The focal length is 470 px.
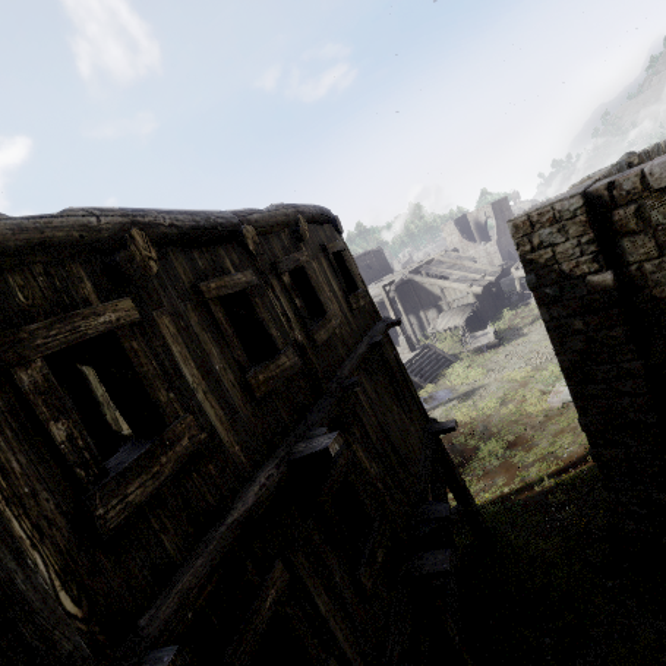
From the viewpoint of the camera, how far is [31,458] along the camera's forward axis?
2.84 meters

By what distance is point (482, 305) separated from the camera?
36178 mm

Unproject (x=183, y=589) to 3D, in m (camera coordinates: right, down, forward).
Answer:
(-1.05, 1.79, 3.20)

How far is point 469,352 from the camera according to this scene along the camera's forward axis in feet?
96.9

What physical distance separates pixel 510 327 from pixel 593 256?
25.4m

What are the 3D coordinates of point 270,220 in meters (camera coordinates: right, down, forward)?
(-0.98, -1.75, 7.37)

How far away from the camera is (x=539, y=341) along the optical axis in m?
26.5

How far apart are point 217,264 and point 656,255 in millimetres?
6793

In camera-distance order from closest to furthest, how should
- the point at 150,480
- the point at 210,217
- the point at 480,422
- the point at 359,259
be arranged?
the point at 150,480, the point at 210,217, the point at 480,422, the point at 359,259

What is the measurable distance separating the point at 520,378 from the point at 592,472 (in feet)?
29.9

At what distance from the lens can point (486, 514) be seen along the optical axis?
13.7m

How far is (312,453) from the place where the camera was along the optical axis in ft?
15.9

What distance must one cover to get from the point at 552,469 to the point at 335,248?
10.6 meters

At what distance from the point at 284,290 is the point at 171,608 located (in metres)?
4.71

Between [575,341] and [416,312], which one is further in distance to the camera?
[416,312]

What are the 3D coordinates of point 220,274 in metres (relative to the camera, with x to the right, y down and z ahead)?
(-1.37, -0.71, 5.72)

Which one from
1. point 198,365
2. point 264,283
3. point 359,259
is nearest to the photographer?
point 198,365

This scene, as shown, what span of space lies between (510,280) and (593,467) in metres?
33.8

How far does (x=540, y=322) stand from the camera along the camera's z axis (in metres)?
29.9

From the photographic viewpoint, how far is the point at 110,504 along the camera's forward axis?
10.0 feet

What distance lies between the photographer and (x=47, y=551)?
264 cm

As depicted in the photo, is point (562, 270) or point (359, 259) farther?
point (359, 259)

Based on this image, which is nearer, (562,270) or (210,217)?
(210,217)
